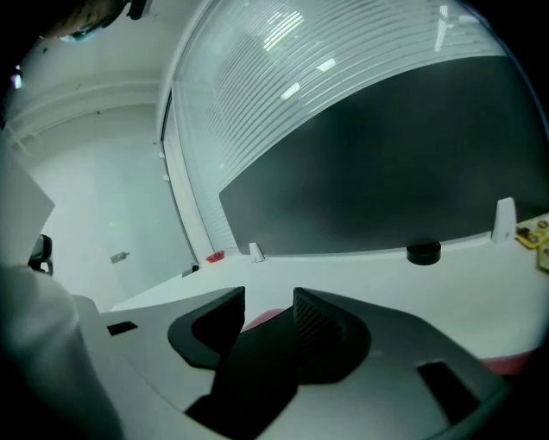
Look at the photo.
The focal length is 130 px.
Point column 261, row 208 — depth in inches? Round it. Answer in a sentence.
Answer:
It's roughly 13 inches from the lens.
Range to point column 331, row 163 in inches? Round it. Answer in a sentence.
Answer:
I'd say 7 inches.
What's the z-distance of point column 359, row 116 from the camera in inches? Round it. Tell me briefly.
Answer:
5 inches.
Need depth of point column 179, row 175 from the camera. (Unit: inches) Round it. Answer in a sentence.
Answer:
That's 50 inches.
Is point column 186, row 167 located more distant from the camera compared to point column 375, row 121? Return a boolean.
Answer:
True
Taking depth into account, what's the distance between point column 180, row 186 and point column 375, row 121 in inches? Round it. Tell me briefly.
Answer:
70 inches
